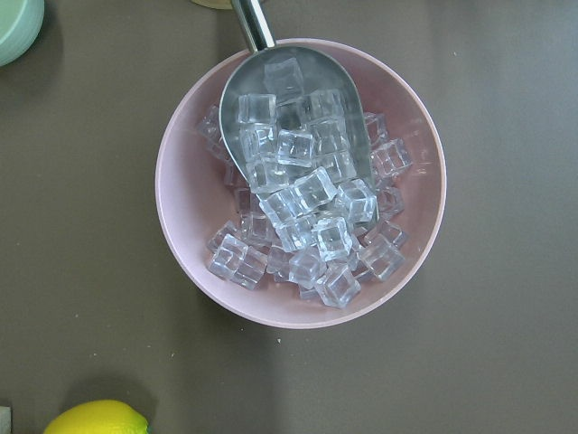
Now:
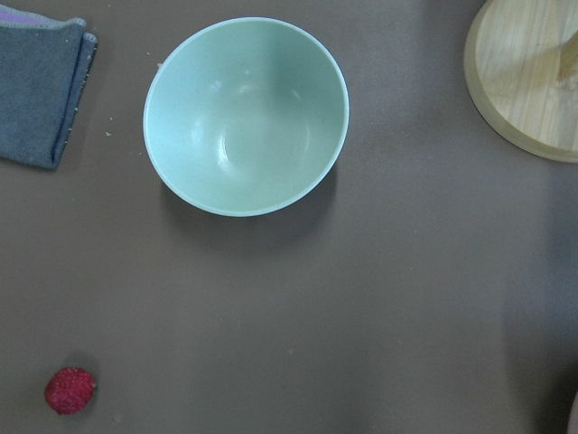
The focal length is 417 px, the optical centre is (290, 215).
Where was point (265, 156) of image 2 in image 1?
[5, 31]
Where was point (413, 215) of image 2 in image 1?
[120, 63]
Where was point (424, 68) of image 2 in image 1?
out of view
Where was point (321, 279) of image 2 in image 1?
[58, 120]
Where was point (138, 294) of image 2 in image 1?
out of view
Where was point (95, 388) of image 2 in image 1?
out of view
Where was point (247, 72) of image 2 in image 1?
out of view
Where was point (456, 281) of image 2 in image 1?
[153, 107]
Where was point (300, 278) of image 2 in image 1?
[42, 121]
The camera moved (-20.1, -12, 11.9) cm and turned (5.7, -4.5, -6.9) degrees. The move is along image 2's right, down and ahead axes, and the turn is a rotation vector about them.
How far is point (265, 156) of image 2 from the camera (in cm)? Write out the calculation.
Same point in image 1: (5, 31)
Lens distortion: small
Corrected for the turn = (5, 31) rotated by (-5.7, 4.5, 6.9) degrees = (80, 58)
Parallax in x = 80 - 265 = -185 px
Pixels from centre = 80 - 290 = -210 px
Depth = (focal length * move right - pixels from centre * move ahead) / parallax = (417 * (-20.1) - (-210) * 11.9) / (-185) = (-8381.7 - (-2499)) / (-185) = -5882.7 / (-185) = 31.8 cm
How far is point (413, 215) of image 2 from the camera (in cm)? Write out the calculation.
Same point in image 1: (120, 63)
Lens distortion: small
Corrected for the turn = (120, 63) rotated by (-5.7, 4.5, 6.9) degrees = (177, 96)
Parallax in x = 177 - 413 = -236 px
Pixels from centre = 177 - 290 = -113 px
Depth = (focal length * move right - pixels from centre * move ahead) / parallax = (417 * (-20.1) - (-113) * 11.9) / (-236) = (-8381.7 - (-1344.7)) / (-236) = -7037 / (-236) = 29.8 cm
